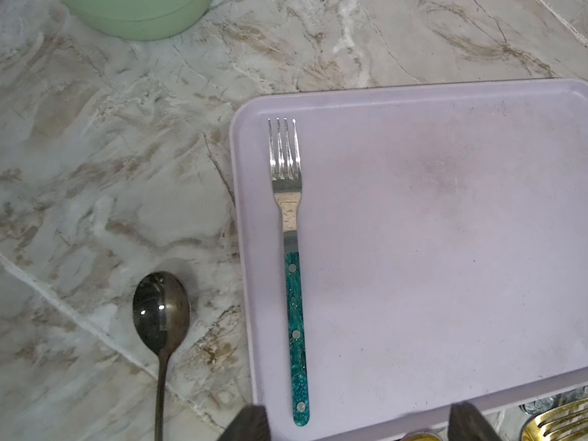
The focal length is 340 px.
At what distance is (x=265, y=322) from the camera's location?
261 mm

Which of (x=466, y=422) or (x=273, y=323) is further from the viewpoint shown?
(x=273, y=323)

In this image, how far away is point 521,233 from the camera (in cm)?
27.2

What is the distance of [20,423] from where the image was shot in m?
0.254

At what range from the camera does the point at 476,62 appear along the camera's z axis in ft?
1.071

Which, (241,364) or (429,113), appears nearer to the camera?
(241,364)

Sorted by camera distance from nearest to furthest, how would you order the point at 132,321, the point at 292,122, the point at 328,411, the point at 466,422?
the point at 466,422 → the point at 328,411 → the point at 132,321 → the point at 292,122

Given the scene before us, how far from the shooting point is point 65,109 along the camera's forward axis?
316 mm

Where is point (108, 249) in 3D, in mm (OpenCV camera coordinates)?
(-132, 20, 284)

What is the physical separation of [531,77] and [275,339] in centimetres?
35.3

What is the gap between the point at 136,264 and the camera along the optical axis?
280 mm

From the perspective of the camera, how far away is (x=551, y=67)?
1.064 feet

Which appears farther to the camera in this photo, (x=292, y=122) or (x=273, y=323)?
(x=292, y=122)

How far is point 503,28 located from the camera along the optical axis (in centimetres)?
33.8

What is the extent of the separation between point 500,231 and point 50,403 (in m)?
0.353

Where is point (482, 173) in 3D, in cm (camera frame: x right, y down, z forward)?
(17.6, -4.1, 28.9)

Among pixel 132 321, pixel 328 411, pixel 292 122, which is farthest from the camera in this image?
pixel 292 122

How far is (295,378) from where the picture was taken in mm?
243

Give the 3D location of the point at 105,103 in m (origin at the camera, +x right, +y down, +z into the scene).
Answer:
(-0.149, -0.089, 0.317)

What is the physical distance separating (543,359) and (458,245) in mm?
111

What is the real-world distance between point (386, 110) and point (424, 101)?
0.041 m

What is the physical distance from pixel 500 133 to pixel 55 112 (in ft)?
1.262

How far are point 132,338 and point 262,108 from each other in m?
0.192
